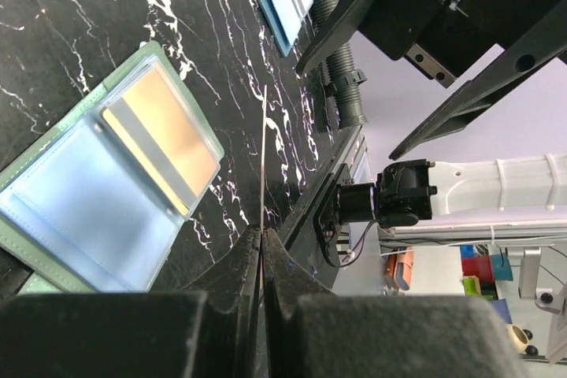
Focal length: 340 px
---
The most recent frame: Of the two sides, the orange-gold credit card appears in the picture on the left.
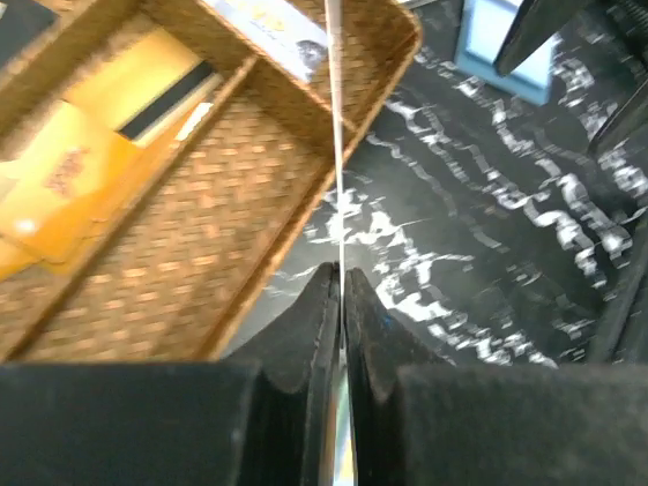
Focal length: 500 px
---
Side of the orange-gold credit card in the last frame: left.
